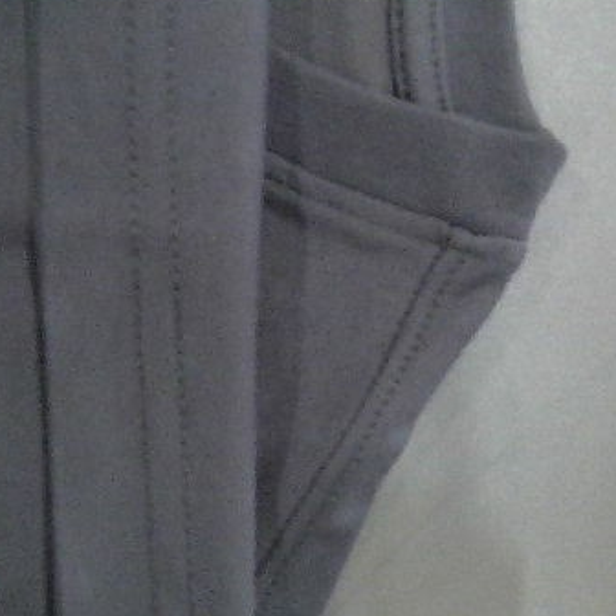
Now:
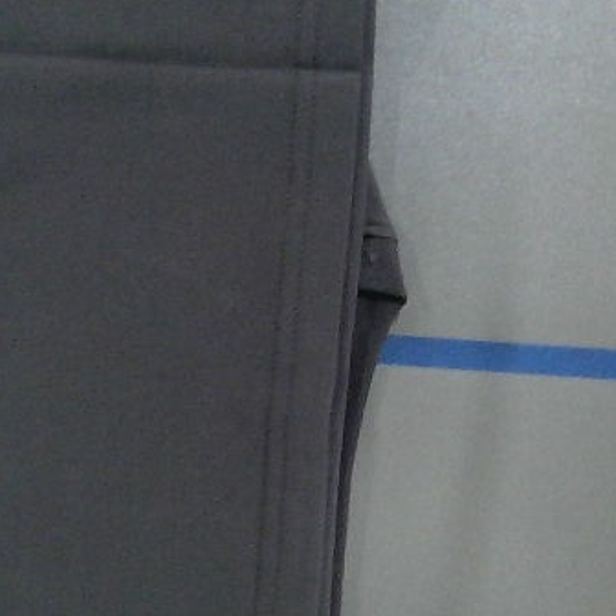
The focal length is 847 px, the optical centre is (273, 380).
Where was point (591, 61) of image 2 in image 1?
out of view
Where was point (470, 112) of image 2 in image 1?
out of view
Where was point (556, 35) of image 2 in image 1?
out of view
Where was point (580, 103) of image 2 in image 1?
out of view
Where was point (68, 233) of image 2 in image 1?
out of view
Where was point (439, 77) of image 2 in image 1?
out of view
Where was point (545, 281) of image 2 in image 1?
out of view
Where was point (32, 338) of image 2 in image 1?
out of view
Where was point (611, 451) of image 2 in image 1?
out of view
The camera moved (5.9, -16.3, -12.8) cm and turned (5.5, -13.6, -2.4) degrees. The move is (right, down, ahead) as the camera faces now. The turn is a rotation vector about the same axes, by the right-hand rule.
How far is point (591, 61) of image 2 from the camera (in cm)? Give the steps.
In image 1: out of view, so can't triangulate
Depth ≈ 27.3 cm
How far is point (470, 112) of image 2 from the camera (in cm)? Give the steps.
In image 1: out of view, so can't triangulate
Depth ≈ 27.3 cm
